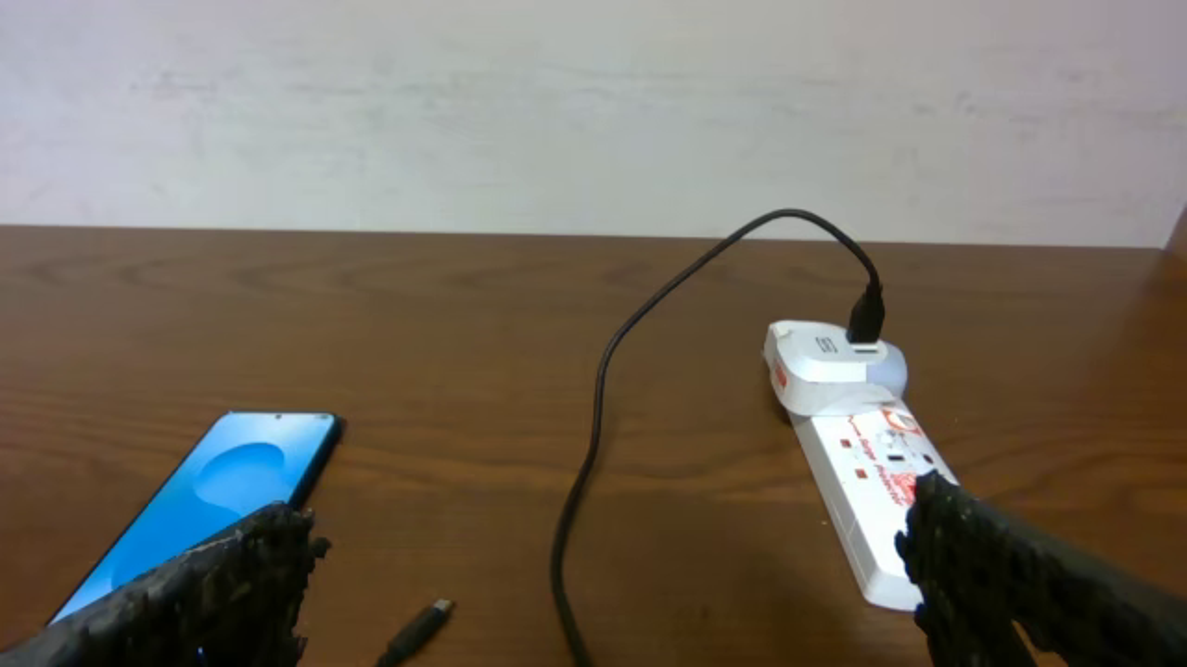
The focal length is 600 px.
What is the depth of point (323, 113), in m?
0.557
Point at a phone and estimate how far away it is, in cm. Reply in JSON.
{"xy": [253, 464], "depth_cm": 32.3}
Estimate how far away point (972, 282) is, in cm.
52.6
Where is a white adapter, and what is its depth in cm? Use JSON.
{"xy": [839, 380], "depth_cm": 32.5}
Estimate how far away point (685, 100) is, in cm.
53.8
